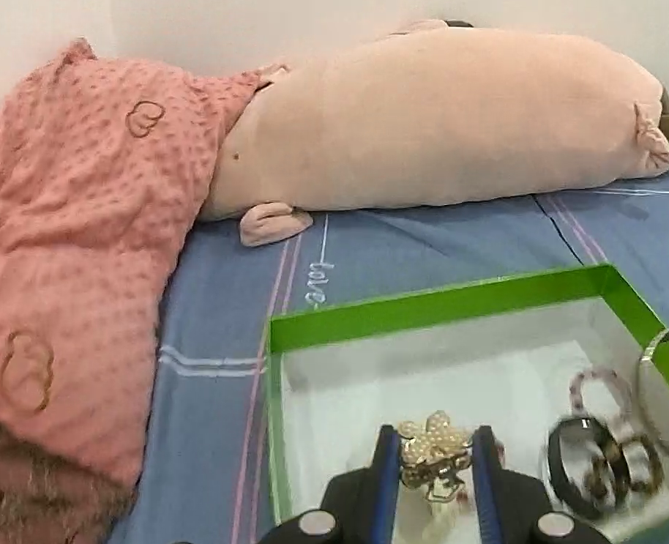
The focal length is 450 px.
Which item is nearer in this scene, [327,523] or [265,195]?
[327,523]

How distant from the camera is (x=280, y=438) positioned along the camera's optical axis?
255 mm

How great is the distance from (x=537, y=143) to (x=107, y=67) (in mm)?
543

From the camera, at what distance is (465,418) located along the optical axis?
302 millimetres

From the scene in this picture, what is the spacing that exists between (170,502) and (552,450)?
0.876 ft

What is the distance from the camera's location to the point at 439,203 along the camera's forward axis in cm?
52.7

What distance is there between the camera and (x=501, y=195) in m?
0.528

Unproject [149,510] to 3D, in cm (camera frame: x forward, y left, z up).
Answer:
(27.1, 14.2, -16.1)

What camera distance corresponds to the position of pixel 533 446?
27.2 cm

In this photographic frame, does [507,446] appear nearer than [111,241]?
Yes

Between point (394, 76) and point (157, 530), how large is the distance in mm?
510

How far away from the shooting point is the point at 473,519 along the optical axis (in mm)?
239

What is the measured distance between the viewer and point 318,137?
508mm

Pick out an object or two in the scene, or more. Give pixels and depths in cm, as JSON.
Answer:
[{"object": "gold pearl-studded flower brooch", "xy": [433, 453], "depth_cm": 10.9}, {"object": "black watch", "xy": [580, 471], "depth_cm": 24.7}, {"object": "blue striped bedsheet", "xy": [404, 241], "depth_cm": 49.2}]

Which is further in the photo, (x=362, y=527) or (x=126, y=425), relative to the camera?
(x=126, y=425)

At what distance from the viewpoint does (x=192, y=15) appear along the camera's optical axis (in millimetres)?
622

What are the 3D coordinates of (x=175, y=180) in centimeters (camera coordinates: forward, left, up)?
(47.6, 18.0, 10.3)

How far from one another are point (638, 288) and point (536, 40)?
0.350 m
